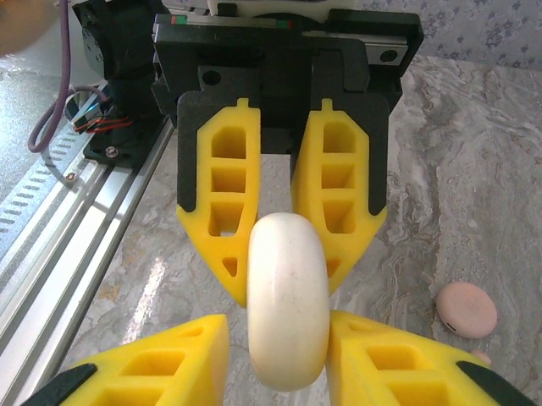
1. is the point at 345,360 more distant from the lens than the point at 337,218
Nope.
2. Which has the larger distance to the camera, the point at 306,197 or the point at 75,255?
point at 75,255
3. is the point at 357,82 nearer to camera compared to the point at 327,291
Nope.
